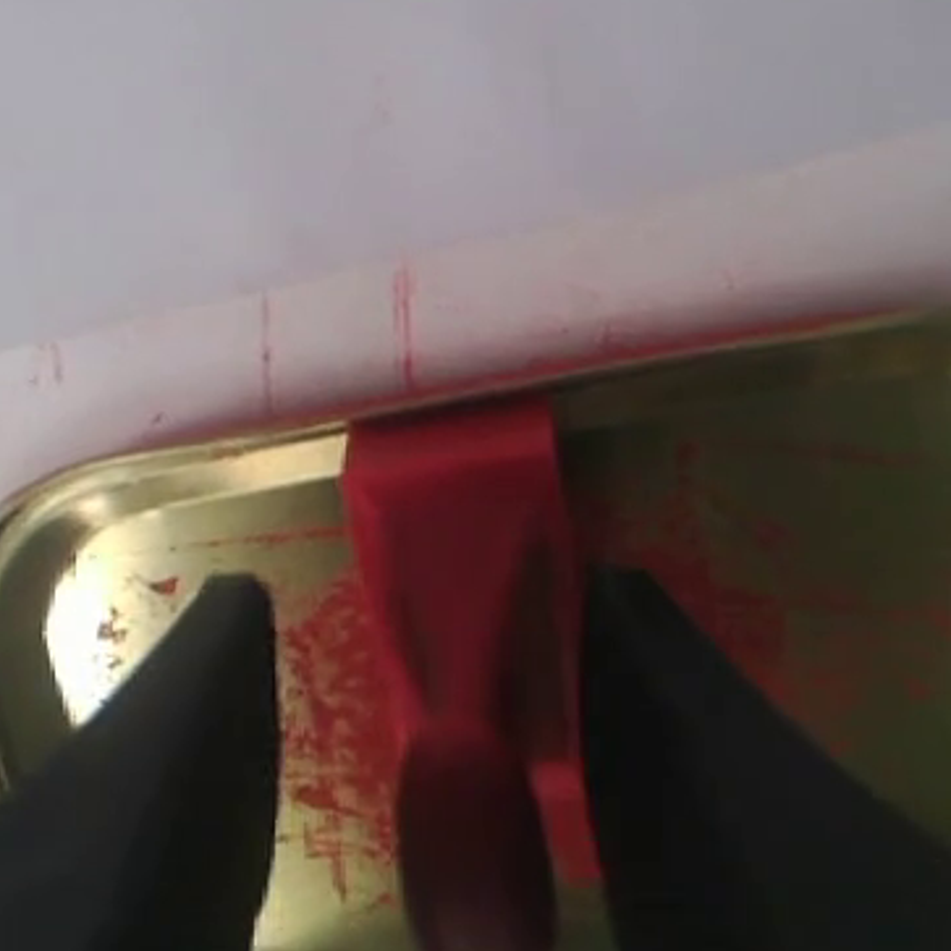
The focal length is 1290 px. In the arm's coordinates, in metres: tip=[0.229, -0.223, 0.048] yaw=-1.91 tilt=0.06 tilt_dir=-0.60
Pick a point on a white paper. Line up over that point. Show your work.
White paper: pixel (153, 27)
Where the gripper would land: (425, 665)
Offset right in the picture ≈ -0.027 m
Offset up in the picture ≈ 0.055 m
Picture right, in the arm's axes = (cos(yaw), sin(yaw)) = (cos(-1.91), sin(-1.91)) = (-0.333, -0.943)
Picture up, in the arm's axes = (-sin(yaw), cos(yaw)) = (0.943, -0.333)
Move = offset right × picture right + offset up × picture up = -0.027 × (-0.333, -0.943) + 0.055 × (0.943, -0.333) = (0.061, 0.007) m
Goal = tip + move = (0.229, -0.223) + (0.061, 0.007) = (0.290, -0.216) m
Distance to move = √(0.061² + 0.007²) = 0.061 m
Lined up before the move (within 0.02 m)? 0.061 ≥ 0.02, so no
